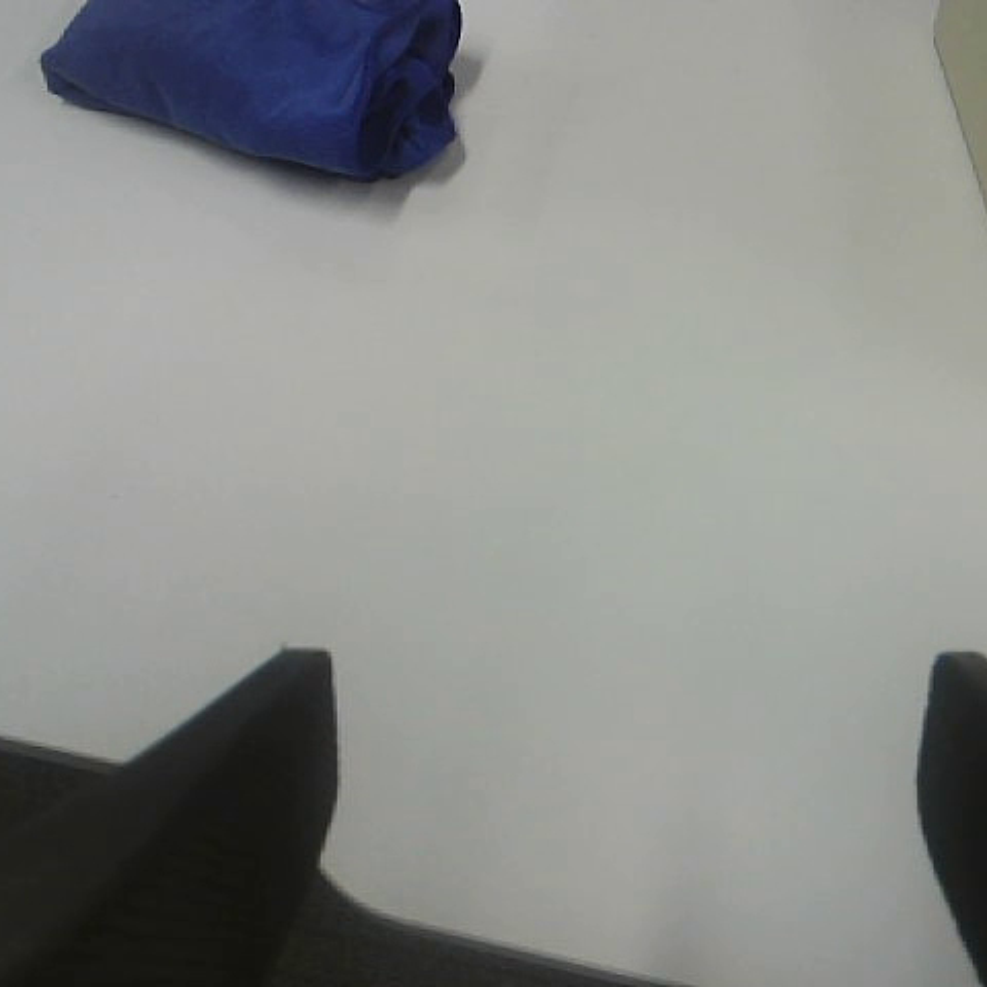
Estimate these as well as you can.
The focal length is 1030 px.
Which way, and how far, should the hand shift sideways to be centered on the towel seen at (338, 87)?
Left: 11.9 centimetres.
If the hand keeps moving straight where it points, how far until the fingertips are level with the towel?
Approximately 37.2 centimetres.
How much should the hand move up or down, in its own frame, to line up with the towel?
Up: 6.2 centimetres.
